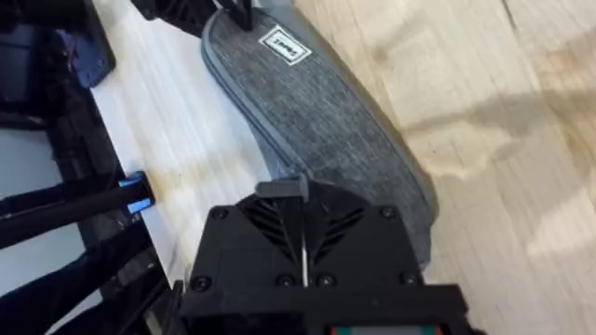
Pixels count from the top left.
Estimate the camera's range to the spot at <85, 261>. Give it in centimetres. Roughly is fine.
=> About 136 cm.
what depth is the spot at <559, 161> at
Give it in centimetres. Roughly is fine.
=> 22 cm, roughly.
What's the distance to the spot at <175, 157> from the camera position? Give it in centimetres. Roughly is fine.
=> 40 cm from the camera.
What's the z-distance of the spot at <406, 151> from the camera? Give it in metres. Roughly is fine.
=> Close to 0.25 m.
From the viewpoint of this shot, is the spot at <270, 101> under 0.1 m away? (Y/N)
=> N.
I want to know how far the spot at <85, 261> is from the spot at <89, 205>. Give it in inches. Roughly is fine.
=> It's about 48 in.
